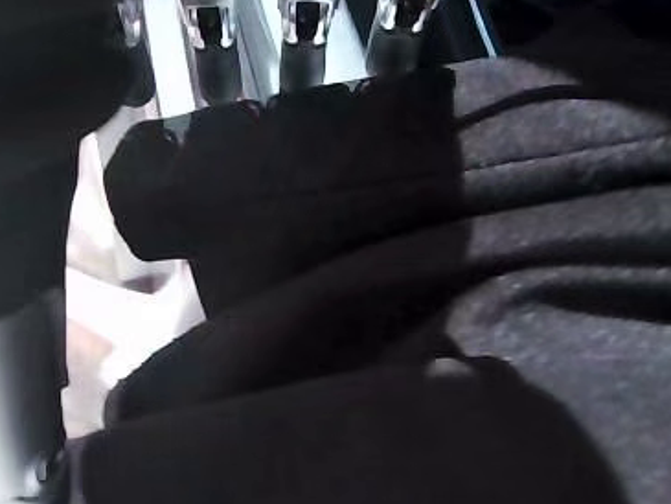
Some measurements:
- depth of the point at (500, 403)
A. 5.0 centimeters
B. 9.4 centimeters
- B.
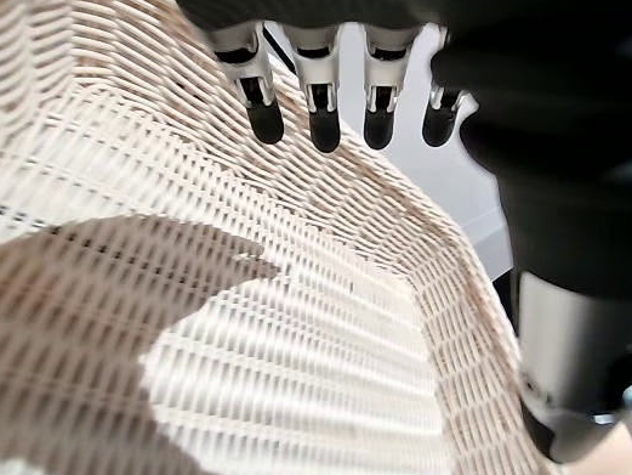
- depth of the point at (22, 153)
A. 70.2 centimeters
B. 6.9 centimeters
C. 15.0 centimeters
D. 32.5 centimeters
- C.
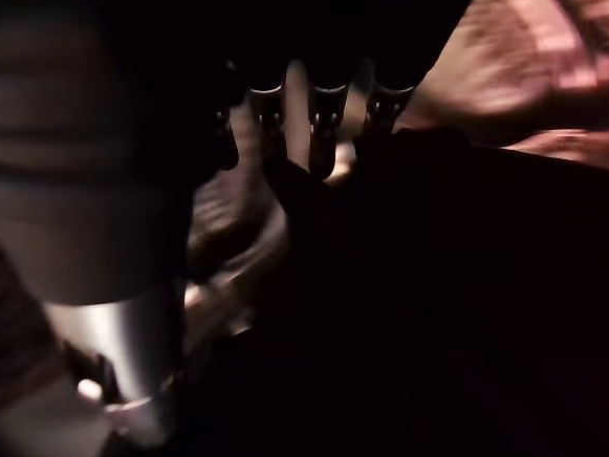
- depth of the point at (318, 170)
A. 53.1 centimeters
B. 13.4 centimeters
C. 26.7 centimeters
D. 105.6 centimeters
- B.
